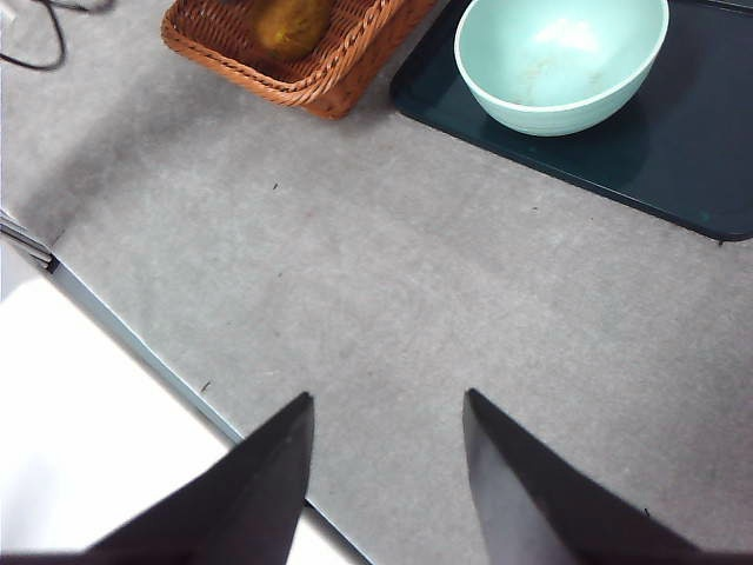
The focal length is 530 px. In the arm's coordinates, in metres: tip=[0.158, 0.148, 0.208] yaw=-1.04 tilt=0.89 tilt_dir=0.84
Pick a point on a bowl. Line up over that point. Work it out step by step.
Bowl: pixel (550, 67)
Where the gripper would land: (509, 488)
Gap right in the image: about 0.054 m
Gap up in the image: about 0.268 m
Image right, in the arm's axes = (cos(yaw), sin(yaw)) = (cos(-1.04), sin(-1.04)) = (0.506, -0.862)
Image up, in the arm's axes = (-sin(yaw), cos(yaw)) = (0.862, 0.506)
Move = gap right * image right + gap up * image up = 0.054 * (0.506, -0.862) + 0.268 * (0.862, 0.506) = (0.258, 0.089) m
Goal = tip + move = (0.158, 0.148) + (0.258, 0.089) = (0.416, 0.237) m
Length of the move = sqrt(0.258^2 + 0.089^2) = 0.273 m
Lined up already (within 0.02 m)? 0.273 >= 0.02, so no
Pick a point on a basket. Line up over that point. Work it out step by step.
Basket: pixel (205, 30)
Where the gripper would land: (509, 488)
Gap right in the image: about -0.214 m
Gap up in the image: about 0.364 m
Image right, in the arm's axes = (cos(yaw), sin(yaw)) = (cos(-1.04), sin(-1.04)) = (0.506, -0.862)
Image up, in the arm's axes = (-sin(yaw), cos(yaw)) = (0.862, 0.506)
Move = gap right * image right + gap up * image up = -0.214 * (0.506, -0.862) + 0.364 * (0.862, 0.506) = (0.205, 0.369) m
Goal = tip + move = (0.158, 0.148) + (0.205, 0.369) = (0.363, 0.517) m
Length of the move = sqrt(0.205^2 + 0.369^2) = 0.422 m
Lined up already (within 0.02 m)? 0.422 >= 0.02, so no
